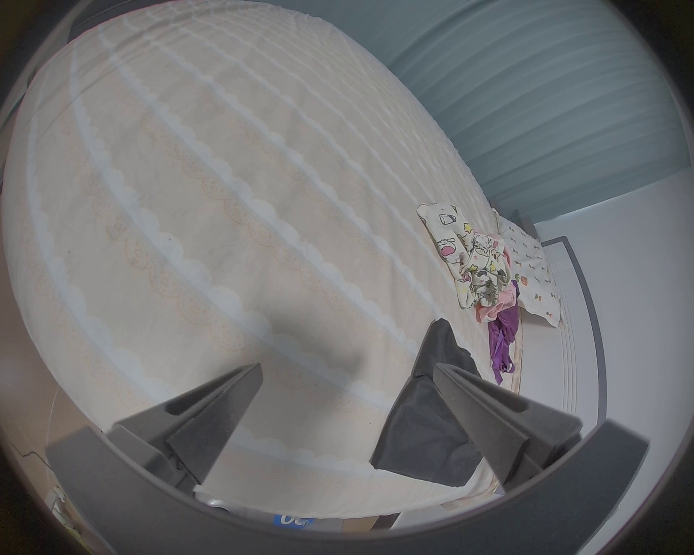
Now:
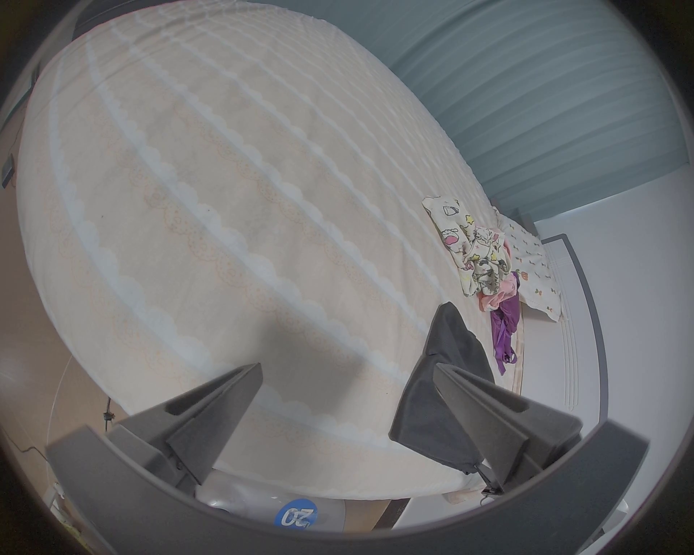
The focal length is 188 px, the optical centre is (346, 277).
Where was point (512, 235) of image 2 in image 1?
[511, 238]
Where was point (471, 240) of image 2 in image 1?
[469, 250]
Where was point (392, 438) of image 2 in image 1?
[373, 465]
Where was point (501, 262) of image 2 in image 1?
[500, 273]
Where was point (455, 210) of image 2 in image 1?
[453, 219]
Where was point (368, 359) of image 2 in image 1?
[349, 391]
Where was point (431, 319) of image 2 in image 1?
[421, 339]
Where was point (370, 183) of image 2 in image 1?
[357, 192]
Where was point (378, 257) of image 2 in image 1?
[364, 277]
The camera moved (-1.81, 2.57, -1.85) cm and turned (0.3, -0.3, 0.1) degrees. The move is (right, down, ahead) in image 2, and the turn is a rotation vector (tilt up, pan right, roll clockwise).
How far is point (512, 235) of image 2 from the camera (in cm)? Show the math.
In image 1: (511, 238)
Lens distortion: too large to triangulate
Depth by eye ~ 86.5 cm
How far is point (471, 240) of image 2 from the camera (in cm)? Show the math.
In image 1: (469, 250)
Lens distortion: too large to triangulate
Depth by eye ~ 34.6 cm
